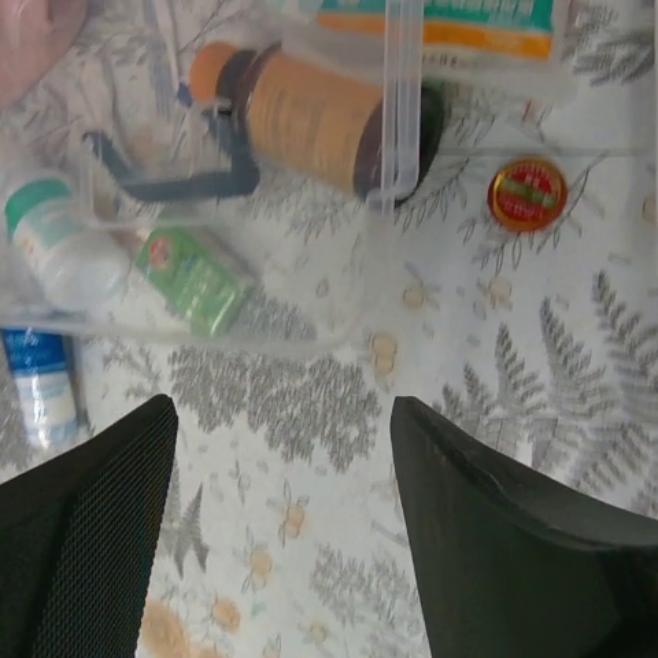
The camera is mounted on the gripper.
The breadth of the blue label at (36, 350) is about 32mm.
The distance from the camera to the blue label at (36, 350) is 332mm.
